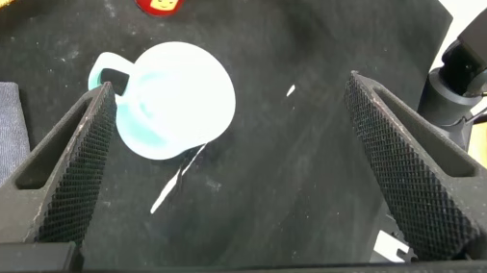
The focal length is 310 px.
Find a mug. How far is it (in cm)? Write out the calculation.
Location: (172, 100)
Endpoints: (141, 55), (200, 145)
Span in the image = √((200 − 141)² + (145 − 55)²) = 108 px
Real span ≈ 7.5 cm
Depth = focal length × real span / span in the image = 310 × 7.5 / 108 = 21.5 cm
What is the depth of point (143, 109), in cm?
20.7
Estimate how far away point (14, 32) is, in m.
0.278
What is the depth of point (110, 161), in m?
0.275
